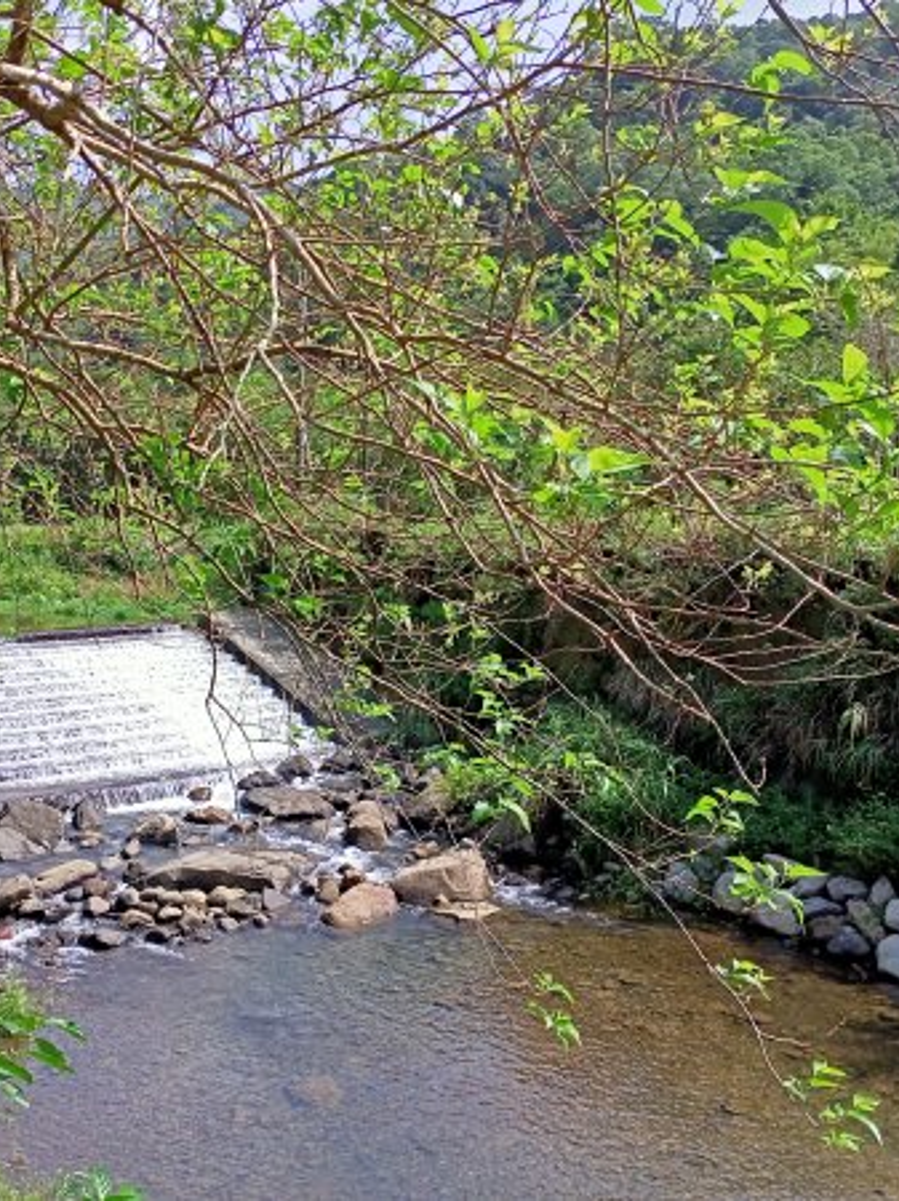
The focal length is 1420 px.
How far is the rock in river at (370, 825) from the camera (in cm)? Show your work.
Edges: (367, 799), (367, 850)
Real span: about 32.0 cm
Span in pixels = 850 - 799 = 51 px
Distance = focal length * real span / span in pixels = 1420 * 32.0 / 51 = 891.0 cm
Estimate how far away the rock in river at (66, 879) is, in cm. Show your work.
Edges: (34, 887), (98, 864)
Real span: about 38.0 cm
Span in pixels = sqrt((98 - 34)^2 + (887 - 864)^2) = 68 px
Distance = focal length * real span / span in pixels = 1420 * 38.0 / 68 = 793.5 cm
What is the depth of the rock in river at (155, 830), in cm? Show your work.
Edges: (131, 832), (180, 832)
Real span: about 30.4 cm
Span in pixels = 180 - 131 = 49 px
Distance = focal length * real span / span in pixels = 1420 * 30.4 / 49 = 881.0 cm
